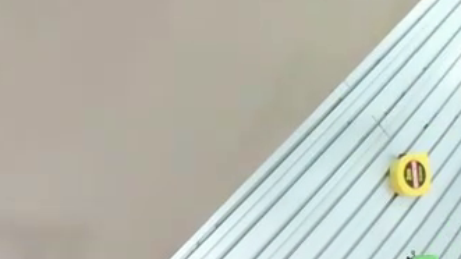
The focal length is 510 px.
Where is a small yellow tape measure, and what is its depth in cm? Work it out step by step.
Location: (410, 171)
Edges: (410, 153), (410, 195)
Span in pixels = 195 - 153 = 42 px
Physical span: about 5.7 cm
Depth = focal length * physical span / span in pixels = 510 * 5.7 / 42 = 69.2 cm
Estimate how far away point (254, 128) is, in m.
0.467
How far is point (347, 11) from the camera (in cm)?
52.7
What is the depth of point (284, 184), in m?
0.624
